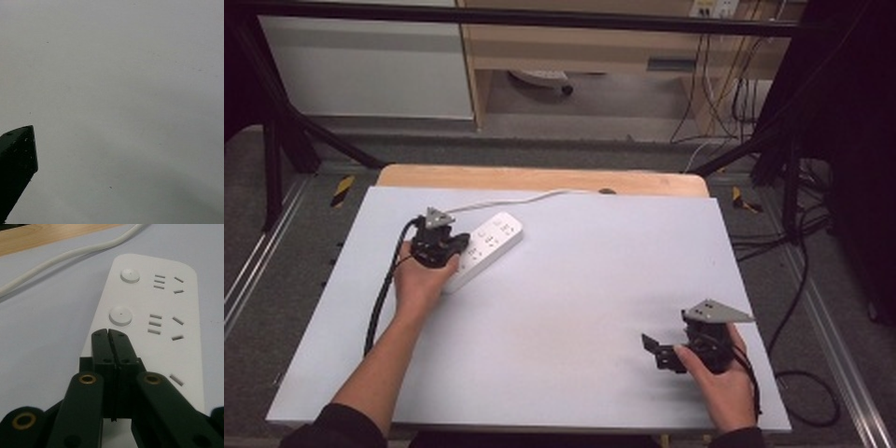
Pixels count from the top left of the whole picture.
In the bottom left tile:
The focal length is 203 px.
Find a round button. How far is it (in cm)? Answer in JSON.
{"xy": [120, 314], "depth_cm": 13.0}
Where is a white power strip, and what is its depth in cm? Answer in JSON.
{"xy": [155, 317], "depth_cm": 13.1}
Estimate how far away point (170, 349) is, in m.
0.117
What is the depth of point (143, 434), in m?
0.067
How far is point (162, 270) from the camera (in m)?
0.159
